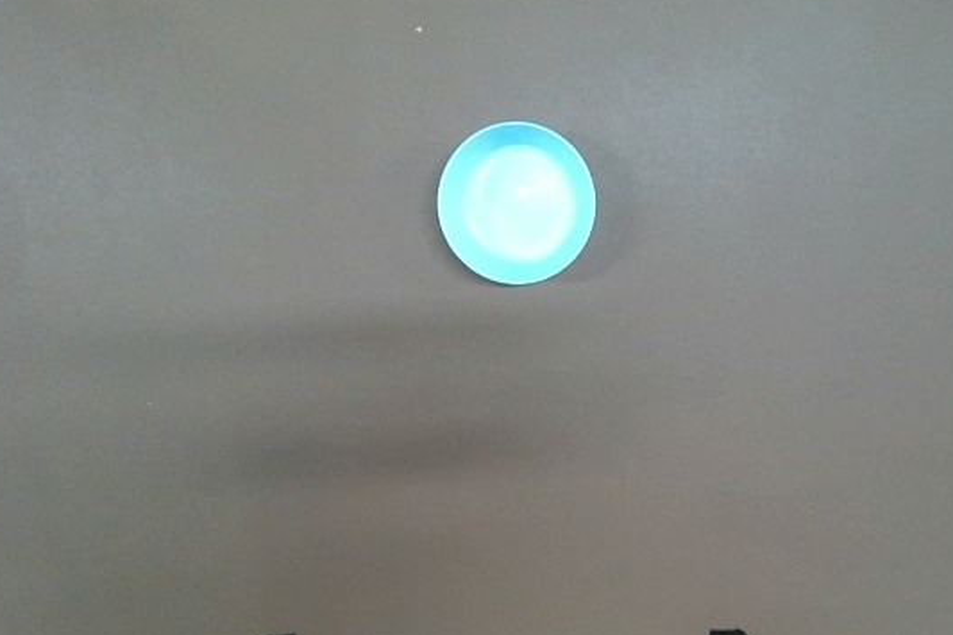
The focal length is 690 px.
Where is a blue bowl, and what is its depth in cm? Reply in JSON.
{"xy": [517, 186], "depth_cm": 56.3}
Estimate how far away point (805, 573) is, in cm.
64.5
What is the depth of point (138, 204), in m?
0.570
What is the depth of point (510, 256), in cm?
57.5
